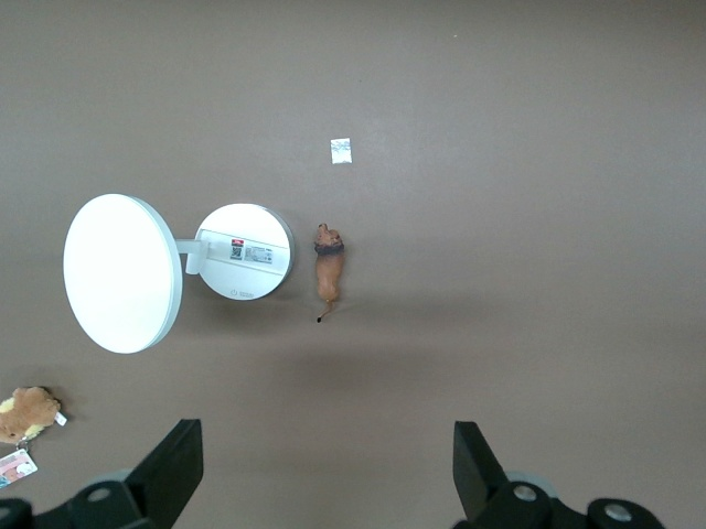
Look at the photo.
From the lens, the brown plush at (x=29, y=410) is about 56 centimetres away.
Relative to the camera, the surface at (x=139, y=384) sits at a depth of 58 centimetres.
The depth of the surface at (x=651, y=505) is 58 centimetres.
